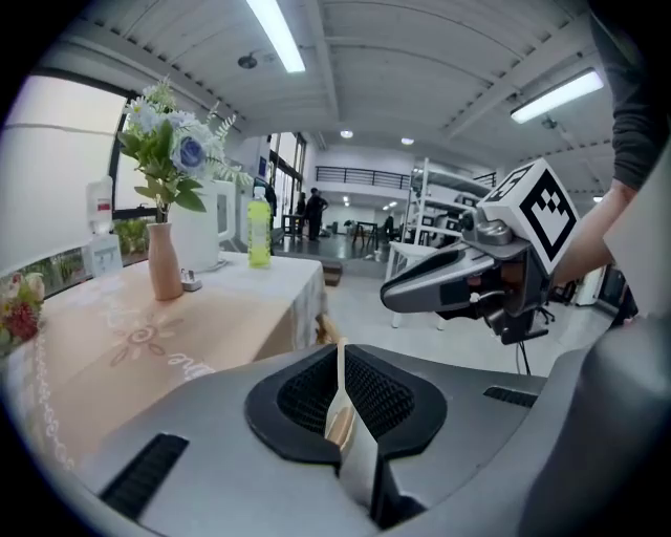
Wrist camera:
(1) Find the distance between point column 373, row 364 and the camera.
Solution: 7.7 cm
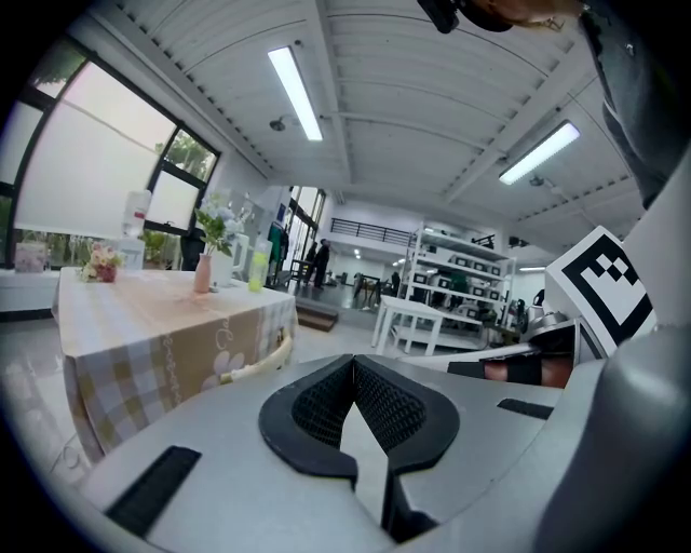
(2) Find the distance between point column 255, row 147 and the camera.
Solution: 230.6 cm
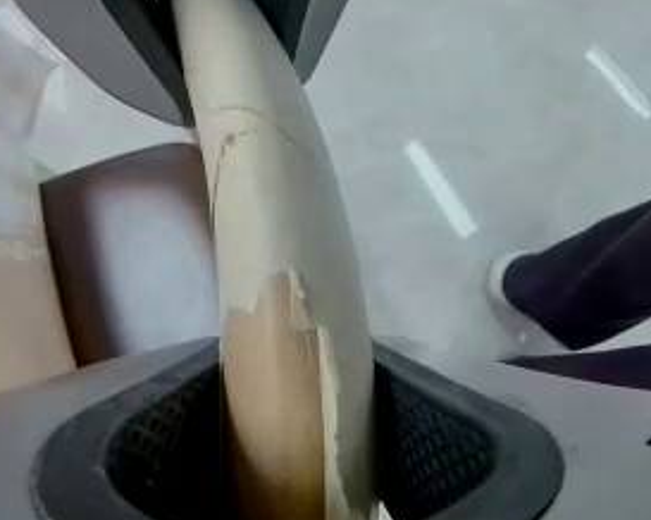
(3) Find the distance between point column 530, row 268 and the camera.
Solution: 66.0 cm
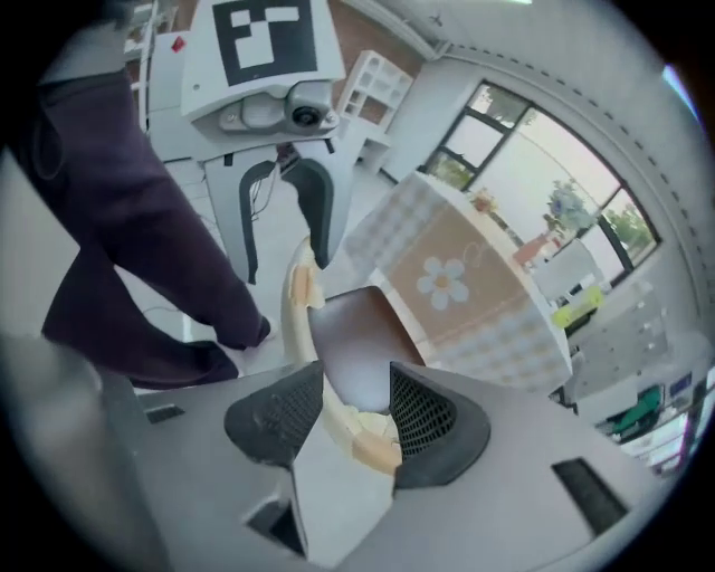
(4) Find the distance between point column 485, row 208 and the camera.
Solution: 62.3 cm
